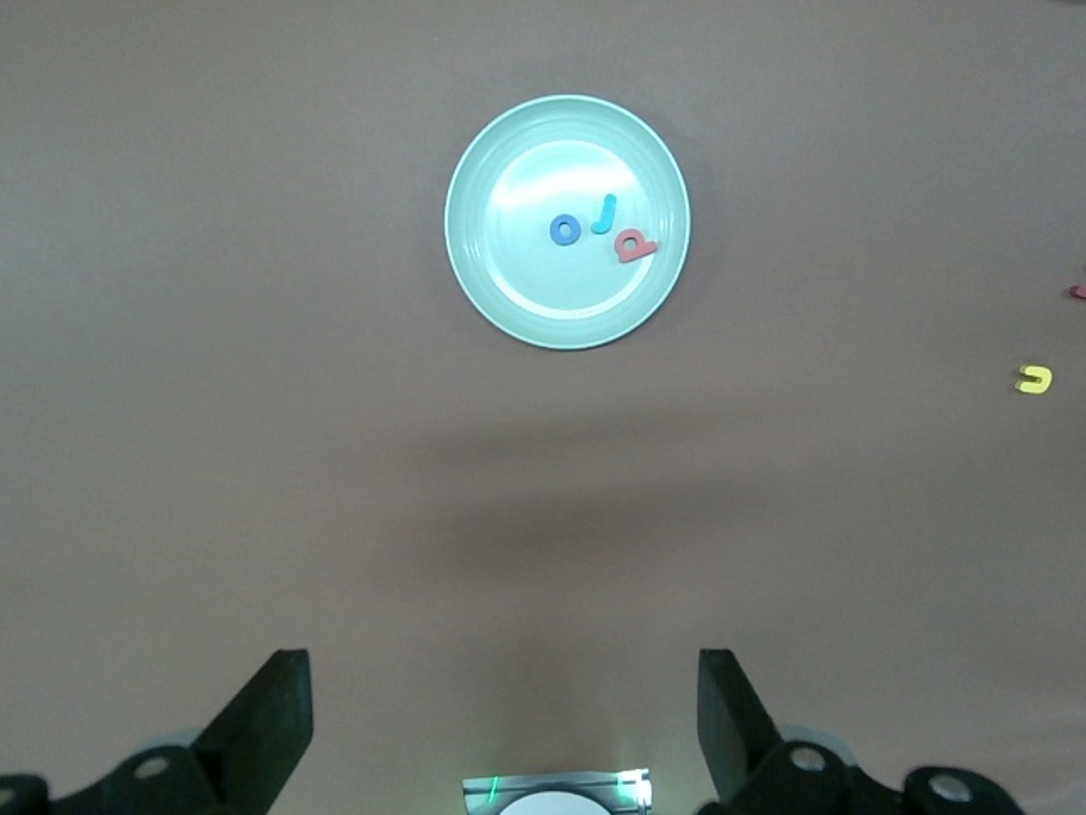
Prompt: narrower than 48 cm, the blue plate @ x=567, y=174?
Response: yep

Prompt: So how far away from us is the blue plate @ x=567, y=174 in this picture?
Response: Close to 0.537 m.

